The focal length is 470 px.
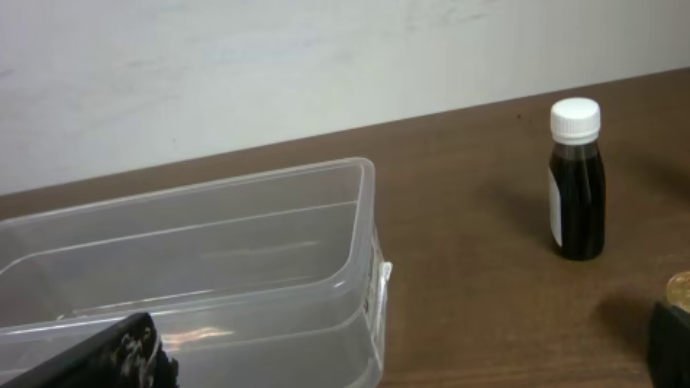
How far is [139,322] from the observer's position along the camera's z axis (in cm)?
9.1

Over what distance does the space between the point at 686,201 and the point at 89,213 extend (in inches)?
18.33

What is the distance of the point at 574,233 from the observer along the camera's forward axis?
31.9 cm

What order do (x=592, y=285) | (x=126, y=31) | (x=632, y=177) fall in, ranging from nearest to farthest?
1. (x=592, y=285)
2. (x=632, y=177)
3. (x=126, y=31)

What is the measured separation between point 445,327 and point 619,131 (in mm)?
302

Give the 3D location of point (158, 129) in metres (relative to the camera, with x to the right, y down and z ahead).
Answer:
(-0.259, -0.091, 0.677)

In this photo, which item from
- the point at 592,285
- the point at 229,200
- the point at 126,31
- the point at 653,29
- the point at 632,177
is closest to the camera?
the point at 592,285

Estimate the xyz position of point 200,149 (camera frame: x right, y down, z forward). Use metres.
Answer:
(-0.203, -0.064, 0.687)

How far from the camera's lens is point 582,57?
559mm

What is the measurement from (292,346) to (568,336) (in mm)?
166

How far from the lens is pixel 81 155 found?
713 millimetres

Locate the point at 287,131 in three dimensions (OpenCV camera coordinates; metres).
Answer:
(-0.077, -0.088, 0.657)

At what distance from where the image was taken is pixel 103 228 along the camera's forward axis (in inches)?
15.22

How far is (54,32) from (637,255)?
0.698 m

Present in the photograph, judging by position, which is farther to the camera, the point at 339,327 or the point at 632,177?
the point at 632,177

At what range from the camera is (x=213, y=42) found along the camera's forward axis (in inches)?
23.77

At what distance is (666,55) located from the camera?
545mm

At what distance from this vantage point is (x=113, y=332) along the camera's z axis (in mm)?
85

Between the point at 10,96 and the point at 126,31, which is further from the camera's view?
the point at 10,96

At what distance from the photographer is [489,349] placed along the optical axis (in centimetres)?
29.0

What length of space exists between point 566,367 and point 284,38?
1.588 feet

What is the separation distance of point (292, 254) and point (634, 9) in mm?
493

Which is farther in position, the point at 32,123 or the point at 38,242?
the point at 32,123
